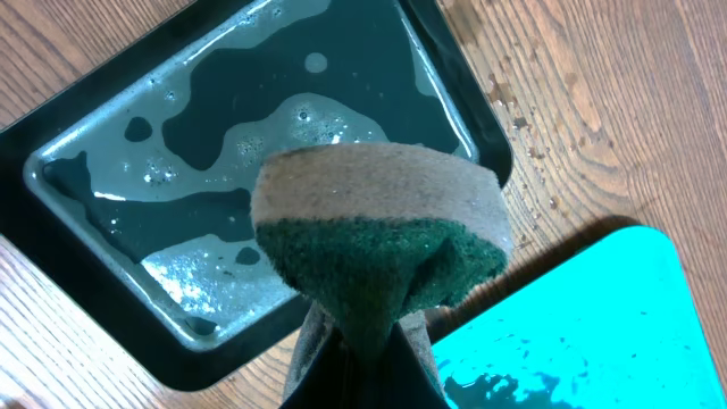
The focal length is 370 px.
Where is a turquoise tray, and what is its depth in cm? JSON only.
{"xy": [588, 342], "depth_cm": 32.7}
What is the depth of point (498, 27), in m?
0.25
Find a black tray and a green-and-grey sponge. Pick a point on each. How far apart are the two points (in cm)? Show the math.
Black tray: at (390, 49), depth ≈ 24.1 cm
Green-and-grey sponge: at (382, 227), depth ≈ 6.9 cm
Gap in the image plane ≈ 10.7 cm
Depth gap = 24.1 - 6.9 = 17.2 cm
Straight-line distance = √(gap in the image plane² + depth gap²) = √(10.7² + 17.2²) = 20.3 cm
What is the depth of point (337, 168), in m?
0.07
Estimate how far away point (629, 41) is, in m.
0.27
